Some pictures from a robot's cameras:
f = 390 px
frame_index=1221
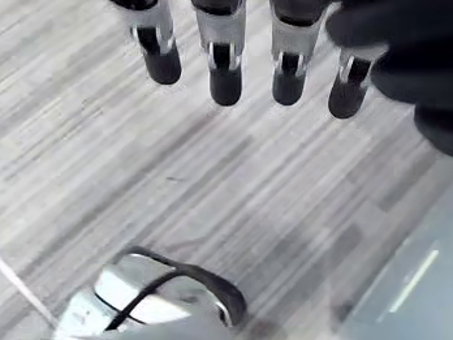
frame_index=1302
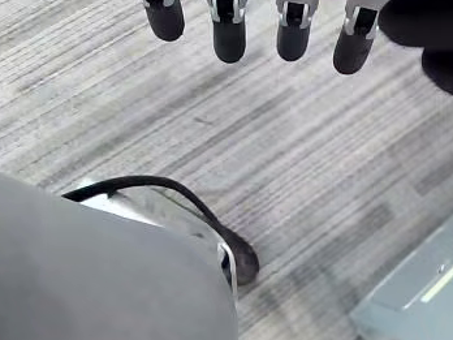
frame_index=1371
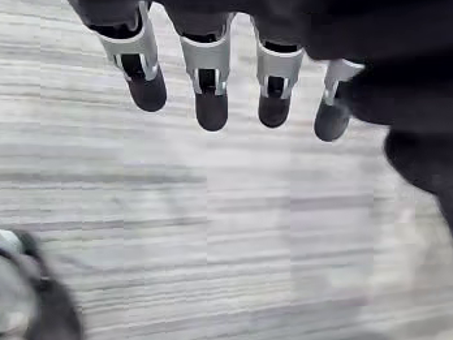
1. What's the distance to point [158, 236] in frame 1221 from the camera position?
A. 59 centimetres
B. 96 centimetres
A
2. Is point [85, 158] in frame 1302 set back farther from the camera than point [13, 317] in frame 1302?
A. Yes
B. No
A
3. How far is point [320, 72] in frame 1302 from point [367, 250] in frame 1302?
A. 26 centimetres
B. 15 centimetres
A
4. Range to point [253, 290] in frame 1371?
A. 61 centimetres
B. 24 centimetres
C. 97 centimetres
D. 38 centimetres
A
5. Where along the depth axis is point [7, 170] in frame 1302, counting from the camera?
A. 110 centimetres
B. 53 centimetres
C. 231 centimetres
B
